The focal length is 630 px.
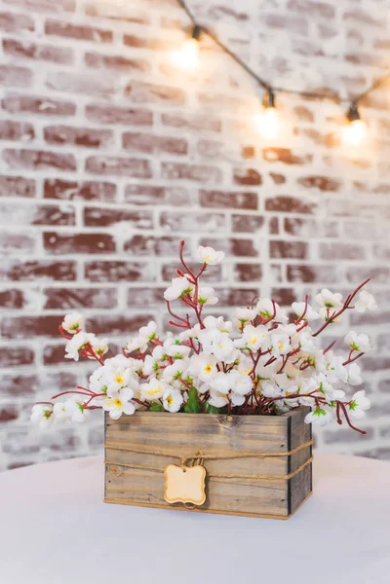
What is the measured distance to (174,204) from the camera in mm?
1813

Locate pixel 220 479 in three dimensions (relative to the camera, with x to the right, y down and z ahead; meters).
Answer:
(0.04, 0.26, 0.86)

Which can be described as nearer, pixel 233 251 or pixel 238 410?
pixel 238 410

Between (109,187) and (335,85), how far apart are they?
0.86 meters

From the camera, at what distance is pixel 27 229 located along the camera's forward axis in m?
1.65

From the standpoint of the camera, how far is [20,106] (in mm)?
1662

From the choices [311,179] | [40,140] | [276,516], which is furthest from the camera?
[311,179]

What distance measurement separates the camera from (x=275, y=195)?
1.95 m

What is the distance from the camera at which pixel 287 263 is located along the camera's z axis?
195 centimetres

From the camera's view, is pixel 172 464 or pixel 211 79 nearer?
pixel 172 464

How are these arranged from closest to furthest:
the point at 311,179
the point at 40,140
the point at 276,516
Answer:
the point at 276,516
the point at 40,140
the point at 311,179

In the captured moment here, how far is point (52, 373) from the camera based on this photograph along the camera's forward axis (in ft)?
5.45

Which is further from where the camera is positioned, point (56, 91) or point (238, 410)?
point (56, 91)

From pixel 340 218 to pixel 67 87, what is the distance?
94cm

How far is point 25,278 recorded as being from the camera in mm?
1645

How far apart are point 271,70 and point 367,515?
1.50m

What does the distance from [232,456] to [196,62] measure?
135 centimetres

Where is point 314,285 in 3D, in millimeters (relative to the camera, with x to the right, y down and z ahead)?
(376, -20, 1983)

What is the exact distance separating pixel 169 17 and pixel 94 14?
22 centimetres

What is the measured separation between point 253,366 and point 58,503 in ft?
1.12

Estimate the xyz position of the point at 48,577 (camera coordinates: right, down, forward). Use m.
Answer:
(-0.15, 0.30, 0.65)

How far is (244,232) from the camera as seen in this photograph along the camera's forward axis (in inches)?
74.6

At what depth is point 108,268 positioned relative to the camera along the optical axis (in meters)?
1.73
